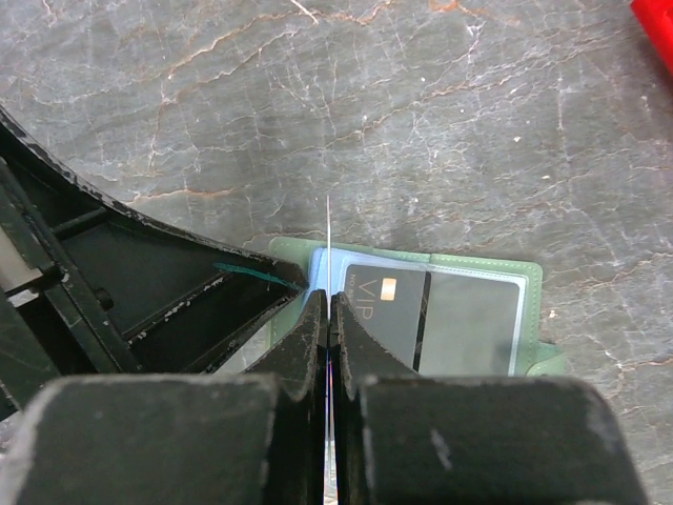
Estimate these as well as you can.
Estimate the camera's range to point x=426, y=355. -> About 227 mm
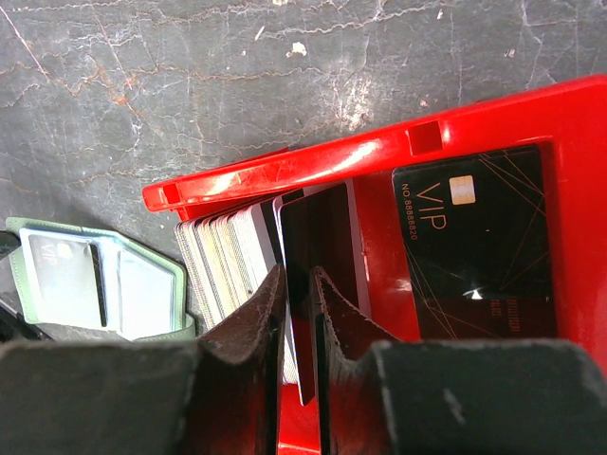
Estimate the camera's range to point x=419, y=222. -> About 153 mm
